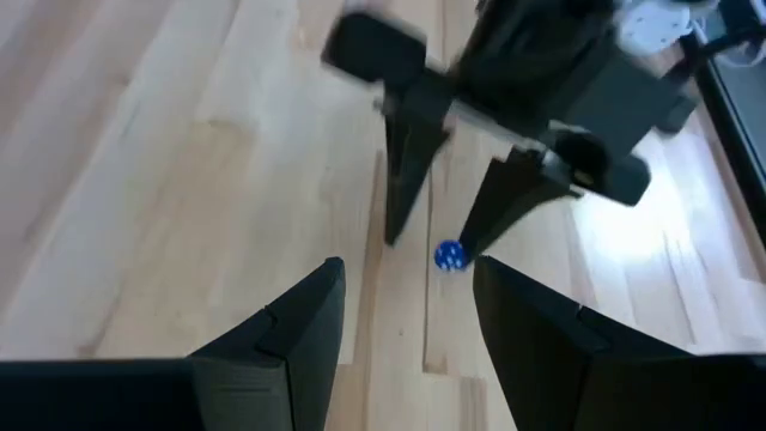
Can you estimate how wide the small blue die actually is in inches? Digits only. 0.7
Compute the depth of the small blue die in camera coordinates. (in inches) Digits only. 9.1
